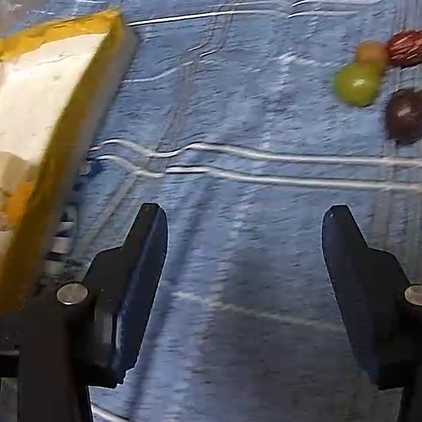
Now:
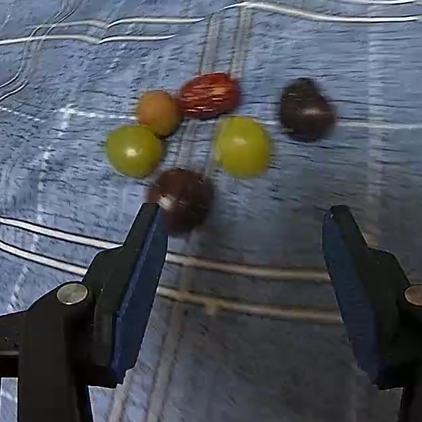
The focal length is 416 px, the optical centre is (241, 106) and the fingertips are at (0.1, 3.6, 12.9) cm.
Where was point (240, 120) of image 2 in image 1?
out of view
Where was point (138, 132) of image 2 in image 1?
[365, 68]
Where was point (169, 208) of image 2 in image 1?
[407, 117]
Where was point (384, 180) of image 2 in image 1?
out of view
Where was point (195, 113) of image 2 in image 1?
[399, 61]
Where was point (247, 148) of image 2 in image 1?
out of view
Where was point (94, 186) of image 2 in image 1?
[323, 114]
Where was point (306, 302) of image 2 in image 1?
out of view
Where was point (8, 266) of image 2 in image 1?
[230, 190]
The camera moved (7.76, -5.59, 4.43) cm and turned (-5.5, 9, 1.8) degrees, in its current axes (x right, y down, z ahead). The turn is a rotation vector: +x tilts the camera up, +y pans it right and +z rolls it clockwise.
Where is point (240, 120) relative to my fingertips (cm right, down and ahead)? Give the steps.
Same point in image 1: out of view, so can't triangulate
Depth by eye ~ 16.7 cm
Right of the camera = (x - centre x) * depth / focal length = (240 - 241) * 16.7 / 416 = 0.0 cm
Down from the camera = (y - centre y) * depth / focal length = (120 - 106) * 16.7 / 416 = 0.6 cm
Offset = (right, down, depth) - fingertips = (0.0, 0.6, 16.7) - (0.1, 3.6, 12.9) = (-0.1, -3.0, 3.8) cm
If I closed now, would that point be between the fingertips? no
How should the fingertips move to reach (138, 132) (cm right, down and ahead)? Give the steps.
Same point in image 1: (365, 68)
Lens distortion: small
Corrected for the turn = (365, 68) rotated by (5.5, -9, -1.8) degrees = (296, 26)
Shift in x = 296 - 138 = 158 px
Pixels from centre = 296 - 241 = 55 px
Depth = (focal length * move right - pixels from centre * move ahead) / shift = (416 * 7.76 - 55 * 4.43) / 158 = (3228.16 - 243.65) / 158 = 2984.51 / 158 = 18.9 cm
Right of the camera = (x - centre x) * depth / focal length = (138 - 241) * 18.9 / 416 = -4.7 cm
Down from the camera = (y - centre y) * depth / focal length = (132 - 106) * 18.9 / 416 = 1.2 cm
Offset = (right, down, depth) - fingertips = (-4.7, 1.2, 18.9) - (0.1, 3.6, 12.9) = (-4.8, -2.4, 6.0) cm
If I closed now, would that point be between the fingertips? no
